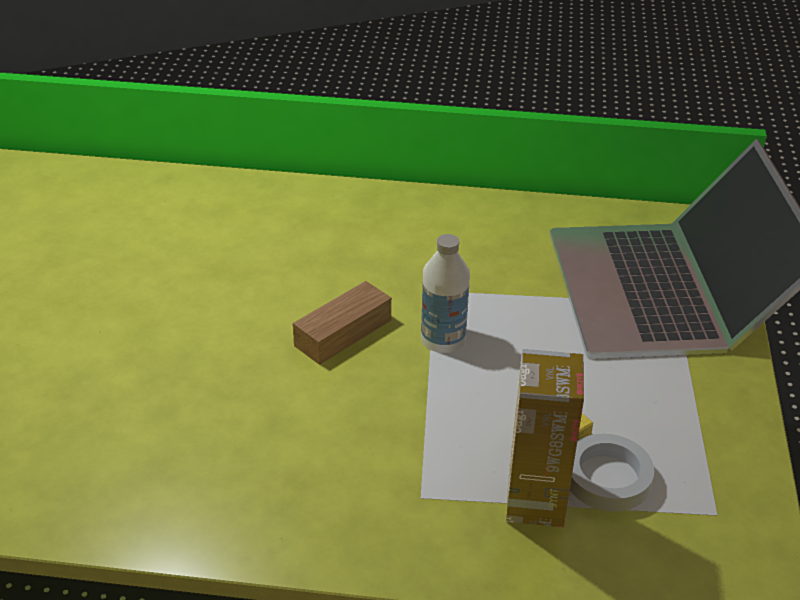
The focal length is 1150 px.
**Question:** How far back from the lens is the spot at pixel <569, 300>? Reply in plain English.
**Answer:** The z-distance from the camera to the spot at pixel <569, 300> is 1.7 meters.

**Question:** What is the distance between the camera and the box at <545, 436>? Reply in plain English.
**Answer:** The range from the camera to the box at <545, 436> is 1.3 meters.

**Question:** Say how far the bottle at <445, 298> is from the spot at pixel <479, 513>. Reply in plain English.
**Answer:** In the real scene, the bottle at <445, 298> and the spot at pixel <479, 513> are separated by 0.3 meters, point to point.

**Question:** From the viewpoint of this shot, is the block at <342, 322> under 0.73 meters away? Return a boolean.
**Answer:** false

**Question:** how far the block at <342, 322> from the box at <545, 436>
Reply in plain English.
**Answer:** Measured point to point, the block at <342, 322> and the box at <545, 436> are 0.4 meters apart.

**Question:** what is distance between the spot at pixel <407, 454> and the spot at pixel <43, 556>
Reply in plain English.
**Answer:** The vector from the spot at pixel <407, 454> to the spot at pixel <43, 556> has a length of 0.5 meters.

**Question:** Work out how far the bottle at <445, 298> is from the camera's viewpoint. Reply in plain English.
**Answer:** The bottle at <445, 298> sits 1.6 meters from the camera.

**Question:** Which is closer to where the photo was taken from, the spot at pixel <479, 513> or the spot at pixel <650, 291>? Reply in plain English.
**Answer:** Looking at the spot at pixel <479, 513> and the spot at pixel <650, 291>, what sits nearer the lens is the spot at pixel <479, 513>.

